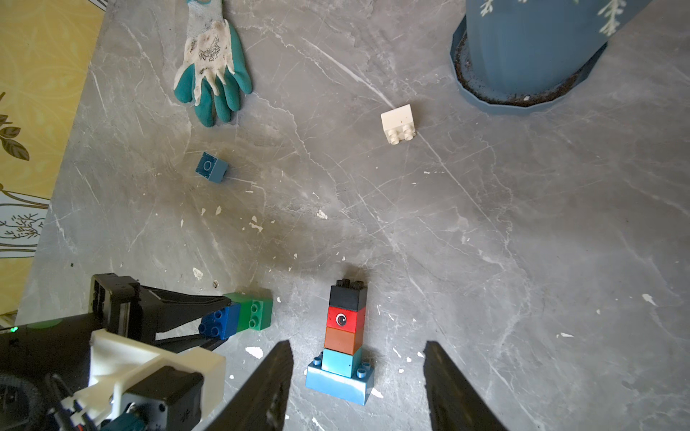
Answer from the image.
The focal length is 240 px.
Direction check: does moving the small blue brick located at x=211, y=167 to the white brick located at x=399, y=123 mean going left or right in the image?
Right.
The small blue brick located at x=211, y=167 needs to end up where the green brick located at x=257, y=313 is; how far left/right, up/down and forward/back should it go by the camera's axes? Use cm.
Right: 9.1 cm / down: 17.1 cm / back: 6.4 cm.
Does forward motion of 9.6 cm put the gripper's fingertips on the near side of the point level with the white brick located at x=399, y=123?
Yep.
